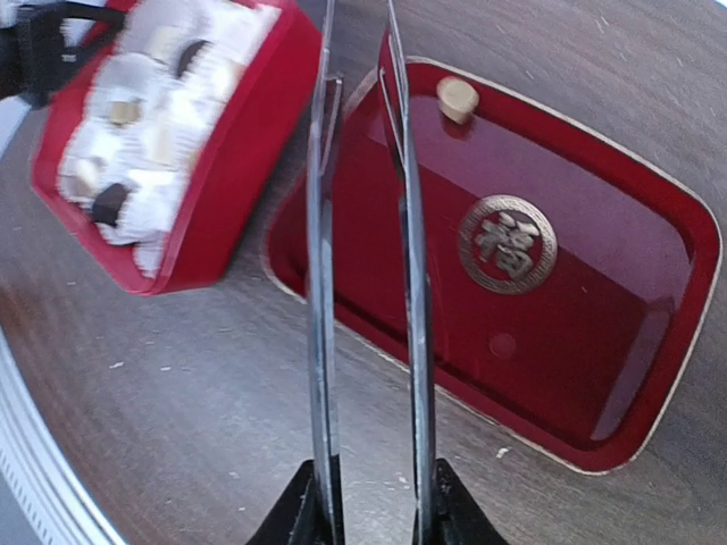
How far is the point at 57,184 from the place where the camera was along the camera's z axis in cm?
23.2

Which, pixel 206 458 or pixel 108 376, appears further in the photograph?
pixel 108 376

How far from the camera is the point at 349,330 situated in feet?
0.672

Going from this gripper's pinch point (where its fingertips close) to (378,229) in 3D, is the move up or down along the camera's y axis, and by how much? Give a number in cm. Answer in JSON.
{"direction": "up", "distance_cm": 7.7}

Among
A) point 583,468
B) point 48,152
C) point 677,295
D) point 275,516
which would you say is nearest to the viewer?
point 275,516

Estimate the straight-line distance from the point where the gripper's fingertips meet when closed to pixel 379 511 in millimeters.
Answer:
124

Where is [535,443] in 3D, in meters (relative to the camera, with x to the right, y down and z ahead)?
(0.081, 0.084, 0.162)

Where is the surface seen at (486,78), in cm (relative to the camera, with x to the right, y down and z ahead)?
(7.9, -12.8, 22.8)

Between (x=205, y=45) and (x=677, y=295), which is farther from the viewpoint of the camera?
(x=205, y=45)

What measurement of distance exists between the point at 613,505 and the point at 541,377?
9.4 centimetres

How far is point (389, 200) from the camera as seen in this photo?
222 millimetres

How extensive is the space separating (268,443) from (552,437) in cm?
16.0

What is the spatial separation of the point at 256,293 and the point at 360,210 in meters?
0.081

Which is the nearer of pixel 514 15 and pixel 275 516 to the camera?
pixel 275 516

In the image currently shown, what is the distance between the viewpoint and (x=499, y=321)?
7.68 inches

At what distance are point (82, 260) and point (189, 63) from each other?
196 millimetres

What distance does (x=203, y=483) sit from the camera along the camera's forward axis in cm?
21.0

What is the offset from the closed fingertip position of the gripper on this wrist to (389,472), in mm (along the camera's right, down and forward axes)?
(9, 57, 99)

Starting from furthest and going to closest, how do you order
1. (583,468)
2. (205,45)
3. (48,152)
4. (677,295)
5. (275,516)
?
(48,152)
(205,45)
(677,295)
(583,468)
(275,516)

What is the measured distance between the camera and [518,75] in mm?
224

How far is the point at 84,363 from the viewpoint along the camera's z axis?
251 mm

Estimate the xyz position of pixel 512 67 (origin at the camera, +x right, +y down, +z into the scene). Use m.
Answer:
(0.099, -0.138, 0.226)

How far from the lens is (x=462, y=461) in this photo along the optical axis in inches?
7.24

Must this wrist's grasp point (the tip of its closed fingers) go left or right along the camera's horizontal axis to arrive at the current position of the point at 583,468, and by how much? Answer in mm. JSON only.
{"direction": "right", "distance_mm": 103}

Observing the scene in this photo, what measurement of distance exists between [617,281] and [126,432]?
0.342 metres

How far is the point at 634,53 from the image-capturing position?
21.0cm

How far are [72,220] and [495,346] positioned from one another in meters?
0.281
